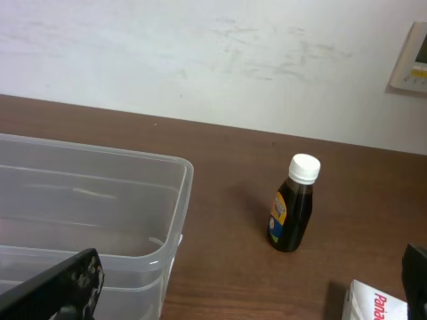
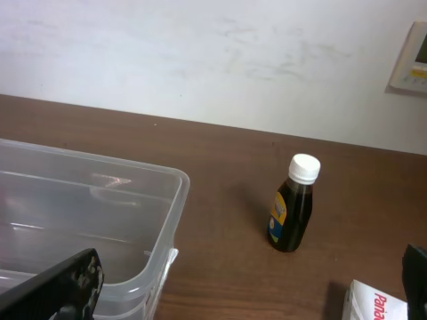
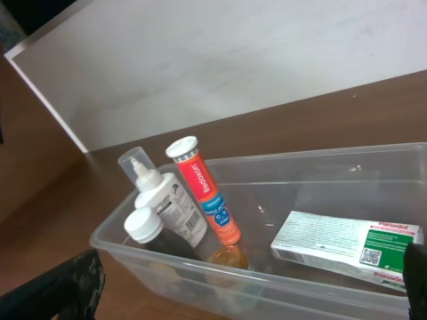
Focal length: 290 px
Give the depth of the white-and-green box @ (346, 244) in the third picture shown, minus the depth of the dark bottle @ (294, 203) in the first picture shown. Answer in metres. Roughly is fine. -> -0.06 meters
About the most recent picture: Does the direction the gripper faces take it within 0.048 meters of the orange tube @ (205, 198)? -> no
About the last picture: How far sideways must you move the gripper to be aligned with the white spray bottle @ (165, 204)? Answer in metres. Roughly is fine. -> left: 0.09 meters
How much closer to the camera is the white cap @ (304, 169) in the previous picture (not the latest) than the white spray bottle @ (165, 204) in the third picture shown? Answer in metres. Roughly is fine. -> 0.05 meters
